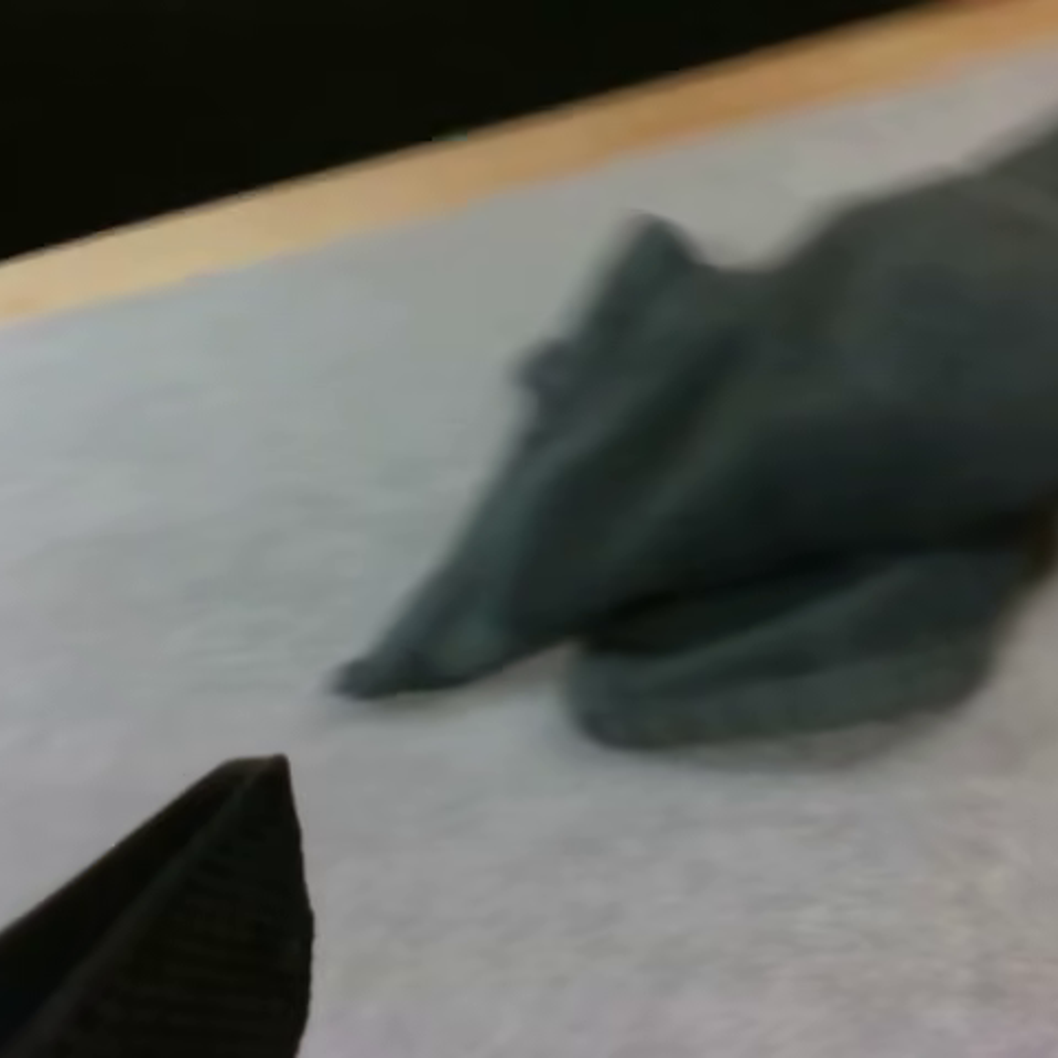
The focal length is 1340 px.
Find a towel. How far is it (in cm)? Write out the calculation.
Location: (895, 488)
Edges: (788, 255), (924, 707)
Span in pixels = √((924 - 788)² + (707 - 255)²) = 472 px
Physical span ≈ 13.7 cm
Distance = focal length · physical span / span in pixels = 1340 · 13.7 / 472 = 38.9 cm
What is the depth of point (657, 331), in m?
0.405
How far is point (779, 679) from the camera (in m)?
0.373
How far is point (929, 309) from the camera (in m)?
0.361
